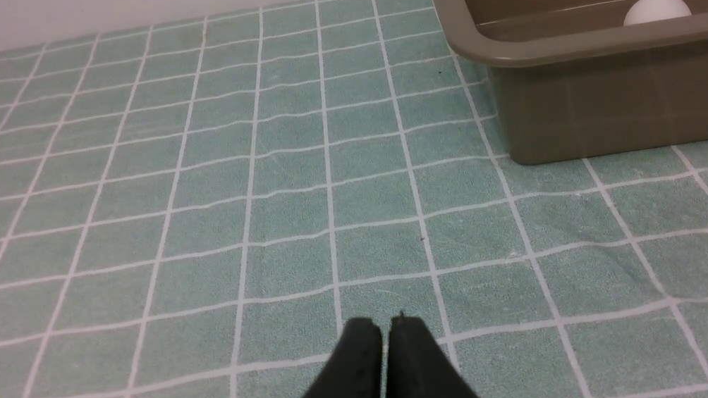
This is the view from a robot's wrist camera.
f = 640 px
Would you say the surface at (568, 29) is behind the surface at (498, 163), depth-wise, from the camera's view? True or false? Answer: True.
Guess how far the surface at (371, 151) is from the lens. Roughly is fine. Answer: Its depth is about 385 millimeters.
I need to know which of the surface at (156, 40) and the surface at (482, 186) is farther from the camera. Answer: The surface at (156, 40) is the more distant one.
